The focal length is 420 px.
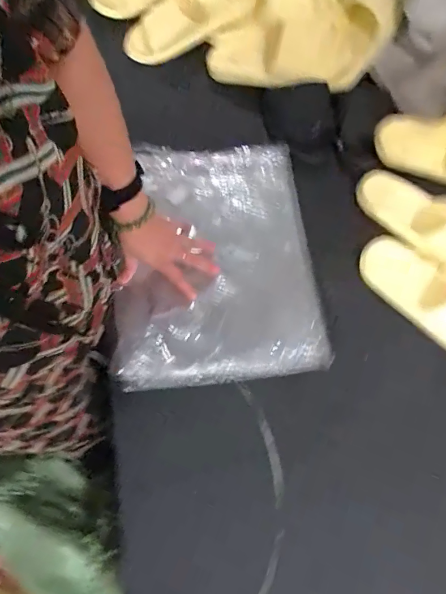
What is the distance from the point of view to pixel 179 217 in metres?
0.693

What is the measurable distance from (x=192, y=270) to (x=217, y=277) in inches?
1.65

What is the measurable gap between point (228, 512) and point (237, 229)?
44.8cm

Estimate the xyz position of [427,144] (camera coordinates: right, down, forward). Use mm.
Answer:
(332, -248, 683)

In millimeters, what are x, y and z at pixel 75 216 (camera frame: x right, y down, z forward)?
(-121, -66, 345)

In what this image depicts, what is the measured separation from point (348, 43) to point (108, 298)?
656 millimetres

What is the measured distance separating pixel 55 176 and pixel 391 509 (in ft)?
2.076

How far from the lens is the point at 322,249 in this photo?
0.702 m

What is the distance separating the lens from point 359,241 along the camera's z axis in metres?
0.705

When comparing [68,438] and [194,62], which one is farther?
[194,62]

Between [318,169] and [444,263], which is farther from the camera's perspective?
[318,169]

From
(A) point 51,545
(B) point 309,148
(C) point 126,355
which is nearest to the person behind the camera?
(C) point 126,355

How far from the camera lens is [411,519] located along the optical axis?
60.9 cm

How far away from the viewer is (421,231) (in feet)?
2.240

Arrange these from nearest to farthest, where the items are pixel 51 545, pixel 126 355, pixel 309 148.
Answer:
1. pixel 126 355
2. pixel 51 545
3. pixel 309 148

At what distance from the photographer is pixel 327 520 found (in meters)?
0.632

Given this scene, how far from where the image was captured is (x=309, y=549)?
0.619 meters

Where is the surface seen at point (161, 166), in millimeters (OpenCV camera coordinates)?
(-104, -222, 713)

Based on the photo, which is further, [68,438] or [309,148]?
[309,148]

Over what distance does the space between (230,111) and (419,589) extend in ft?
2.721

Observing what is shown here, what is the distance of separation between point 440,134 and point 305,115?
0.739 ft

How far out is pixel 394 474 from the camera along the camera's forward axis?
2.075 ft

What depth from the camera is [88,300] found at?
403 millimetres
